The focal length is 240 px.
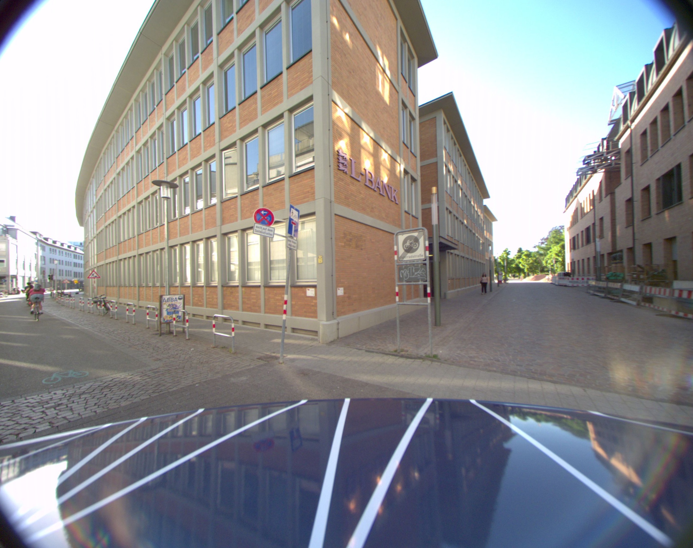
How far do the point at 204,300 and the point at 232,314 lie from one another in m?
2.13

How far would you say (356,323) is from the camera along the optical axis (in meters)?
7.11

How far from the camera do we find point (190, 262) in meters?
10.7

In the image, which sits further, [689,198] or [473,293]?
[473,293]

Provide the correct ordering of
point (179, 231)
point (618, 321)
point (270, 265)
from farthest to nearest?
point (179, 231)
point (618, 321)
point (270, 265)

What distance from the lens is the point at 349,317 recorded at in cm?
732

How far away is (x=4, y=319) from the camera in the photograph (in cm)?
1247

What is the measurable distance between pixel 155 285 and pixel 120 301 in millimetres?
7568

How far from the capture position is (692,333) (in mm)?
6821

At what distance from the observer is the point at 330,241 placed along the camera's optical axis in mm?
6481

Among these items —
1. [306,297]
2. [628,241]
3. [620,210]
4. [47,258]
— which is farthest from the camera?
[47,258]

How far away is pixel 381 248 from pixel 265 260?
4.17m

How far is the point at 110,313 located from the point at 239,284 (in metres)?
9.17

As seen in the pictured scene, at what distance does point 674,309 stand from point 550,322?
528 cm

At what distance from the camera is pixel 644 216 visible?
16.8 meters

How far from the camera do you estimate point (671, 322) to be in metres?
8.27

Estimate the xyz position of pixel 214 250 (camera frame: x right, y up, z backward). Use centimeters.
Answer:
(-536, 104, -977)

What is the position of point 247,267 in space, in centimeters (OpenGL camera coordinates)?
(-352, 32, -859)

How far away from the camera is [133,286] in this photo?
630 inches

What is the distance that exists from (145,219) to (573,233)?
173 ft

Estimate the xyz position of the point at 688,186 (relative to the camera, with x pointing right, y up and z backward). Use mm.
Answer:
(16989, 4479, -12122)

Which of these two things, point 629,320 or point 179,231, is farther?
point 179,231

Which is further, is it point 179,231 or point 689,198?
point 689,198
